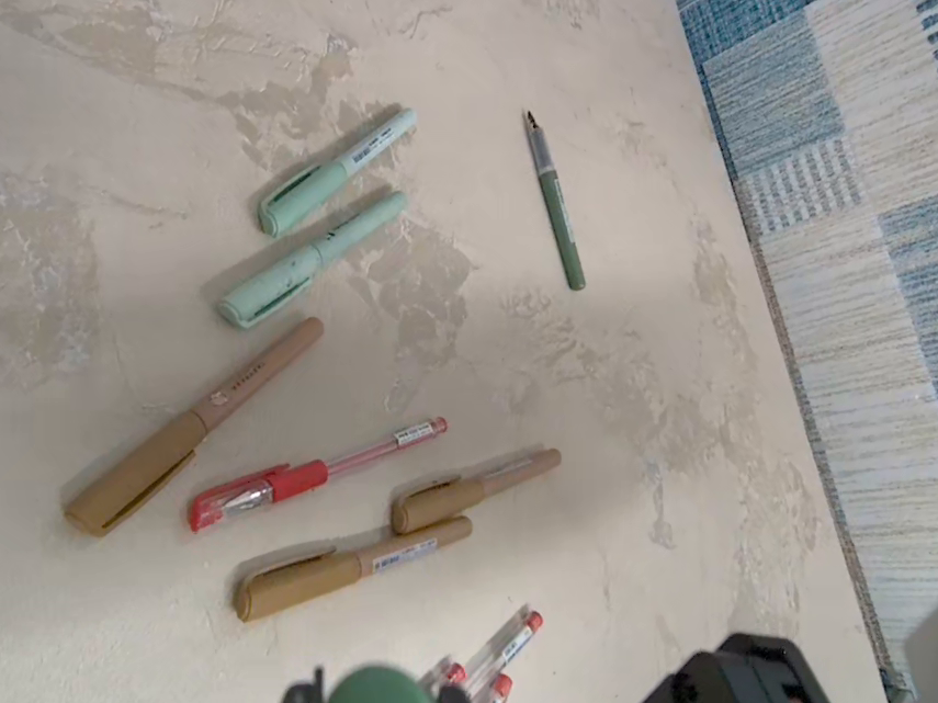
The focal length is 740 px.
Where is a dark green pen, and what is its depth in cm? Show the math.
Pixel: (542, 155)
Edges: (530, 113), (577, 289)
Size in pixels = √((577 − 530)² + (289 − 113)²) = 182 px
Real size ≈ 12.3 cm
Depth = focal length × real size ÷ size in pixels = 740 × 12.3 ÷ 182 = 50.0 cm
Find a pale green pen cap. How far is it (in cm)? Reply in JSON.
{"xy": [293, 201], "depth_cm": 35.5}
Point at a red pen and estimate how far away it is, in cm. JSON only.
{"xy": [271, 484], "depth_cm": 30.7}
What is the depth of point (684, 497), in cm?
54.2
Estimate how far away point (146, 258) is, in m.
0.306
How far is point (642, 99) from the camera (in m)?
0.669
